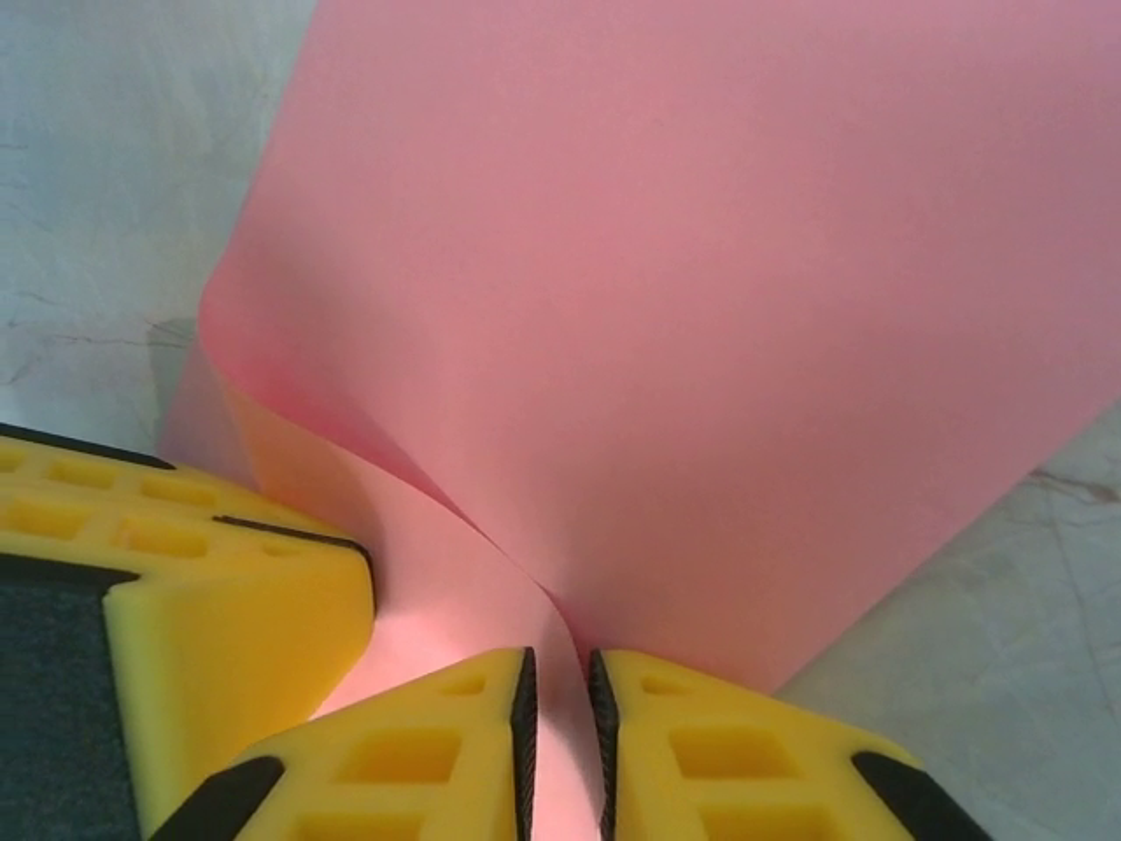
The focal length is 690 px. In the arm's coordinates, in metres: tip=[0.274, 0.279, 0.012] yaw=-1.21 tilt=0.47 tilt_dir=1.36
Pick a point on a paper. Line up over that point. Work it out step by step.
Paper: at (701, 316)
Going straight down, the gripper lands at: (571, 671)
Error right in the picture ≈ 0.017 m
Error up in the picture ≈ 0.048 m
Picture right, in the arm's axes = (cos(yaw), sin(yaw)) = (cos(-1.21), sin(-1.21)) = (0.353, -0.936)
Picture up, in the arm's axes = (-sin(yaw), cos(yaw)) = (0.936, 0.353)
Move = error right × picture right + error up × picture up = 0.017 × (0.353, -0.936) + 0.048 × (0.936, 0.353) = (0.051, 0.001) m
New position = tip + move = (0.274, 0.279) + (0.051, 0.001) = (0.325, 0.280) m
Length of the move = √(0.051² + 0.001²) = 0.051 m
Lined up before the move (within 0.02 m)? 0.051 ≥ 0.02, so no
